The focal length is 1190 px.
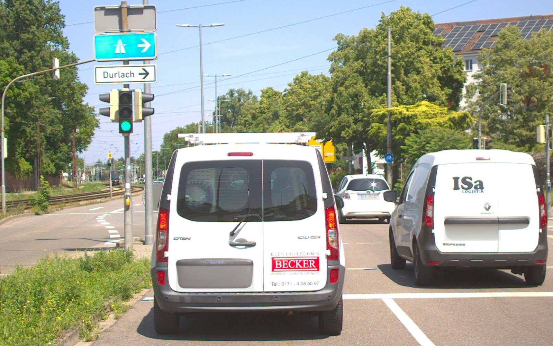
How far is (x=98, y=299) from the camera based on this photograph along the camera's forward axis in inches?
486

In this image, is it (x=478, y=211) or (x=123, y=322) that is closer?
(x=123, y=322)

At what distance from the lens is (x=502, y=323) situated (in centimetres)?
1205

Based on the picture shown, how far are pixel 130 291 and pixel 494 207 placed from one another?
461 centimetres

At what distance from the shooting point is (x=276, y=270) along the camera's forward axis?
1017 cm

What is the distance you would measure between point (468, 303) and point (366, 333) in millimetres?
2832

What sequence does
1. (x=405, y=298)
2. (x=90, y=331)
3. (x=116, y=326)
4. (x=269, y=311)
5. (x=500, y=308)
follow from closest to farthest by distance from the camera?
(x=269, y=311) < (x=90, y=331) < (x=116, y=326) < (x=500, y=308) < (x=405, y=298)

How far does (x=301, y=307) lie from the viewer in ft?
33.4

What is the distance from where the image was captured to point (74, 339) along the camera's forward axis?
10264 mm

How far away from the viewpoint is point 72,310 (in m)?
11.2

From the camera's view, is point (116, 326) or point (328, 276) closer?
point (328, 276)

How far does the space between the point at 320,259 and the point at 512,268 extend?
17.1 feet

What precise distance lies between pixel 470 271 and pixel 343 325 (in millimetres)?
4859

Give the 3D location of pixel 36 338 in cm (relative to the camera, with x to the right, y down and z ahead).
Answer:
(-181, 124, 896)

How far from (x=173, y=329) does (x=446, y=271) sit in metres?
5.66

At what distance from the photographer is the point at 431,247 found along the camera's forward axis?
1509cm

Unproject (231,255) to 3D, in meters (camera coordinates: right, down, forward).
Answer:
(-0.39, 0.71, 10.20)

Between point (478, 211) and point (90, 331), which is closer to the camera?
point (90, 331)

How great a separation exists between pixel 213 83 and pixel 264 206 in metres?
47.3

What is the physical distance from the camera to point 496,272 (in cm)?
1564

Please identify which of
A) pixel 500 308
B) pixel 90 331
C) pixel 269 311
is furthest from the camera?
pixel 500 308

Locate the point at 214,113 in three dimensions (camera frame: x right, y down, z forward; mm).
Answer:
(-3006, -2841, 57015)

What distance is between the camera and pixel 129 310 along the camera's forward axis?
13.0 meters
